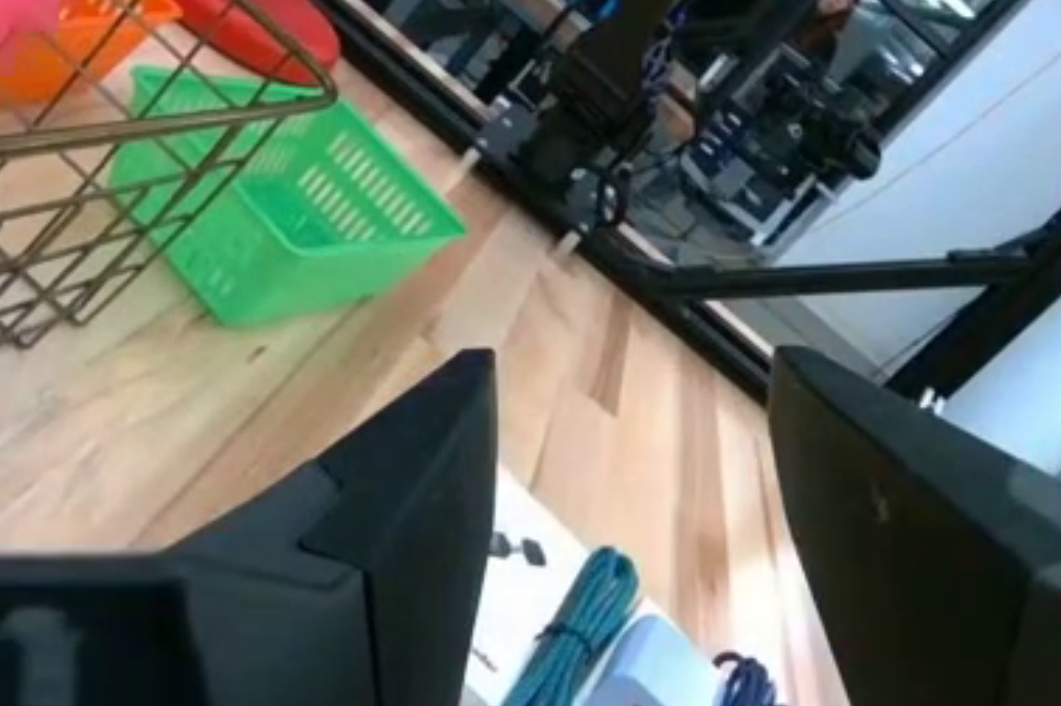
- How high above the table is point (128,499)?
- 0.0 centimetres
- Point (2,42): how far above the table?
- 2.9 centimetres
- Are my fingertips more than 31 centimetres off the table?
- no
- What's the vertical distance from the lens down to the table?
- 23.2 centimetres
